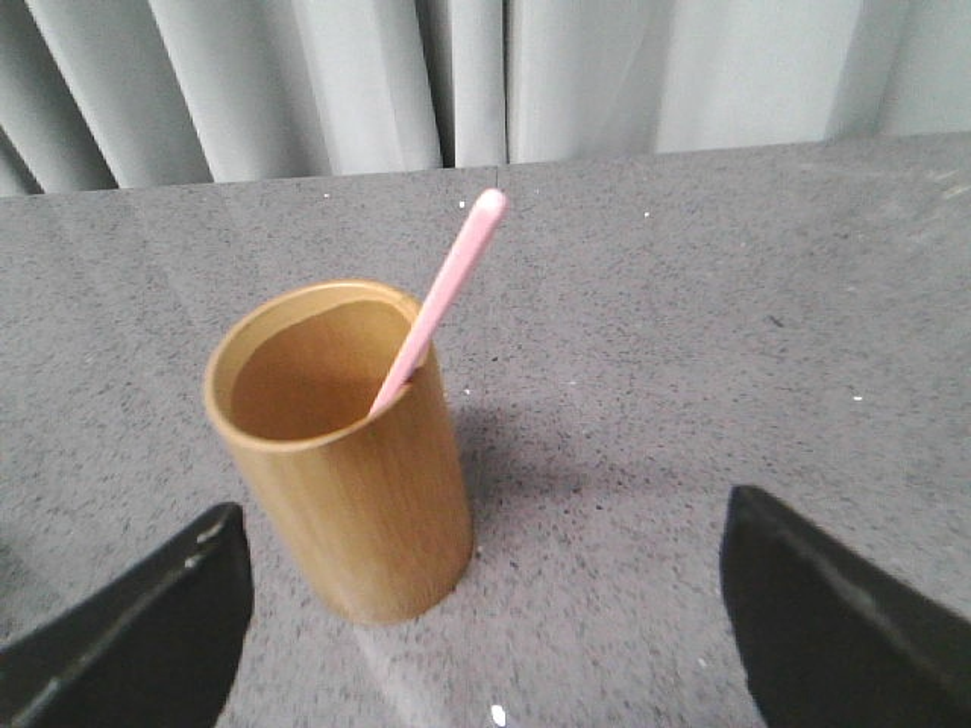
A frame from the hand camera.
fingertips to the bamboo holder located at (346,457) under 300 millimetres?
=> yes
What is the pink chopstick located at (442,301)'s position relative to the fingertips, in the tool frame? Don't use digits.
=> left by fourteen millimetres / up by ten millimetres / forward by one hundred one millimetres
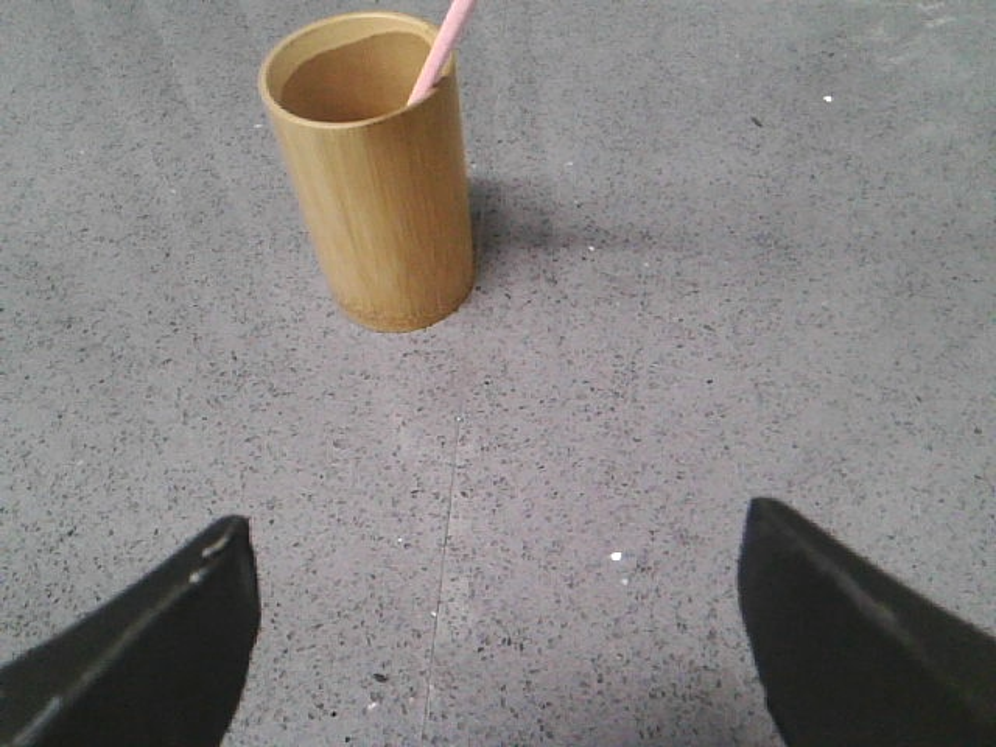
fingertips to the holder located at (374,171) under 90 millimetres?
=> no
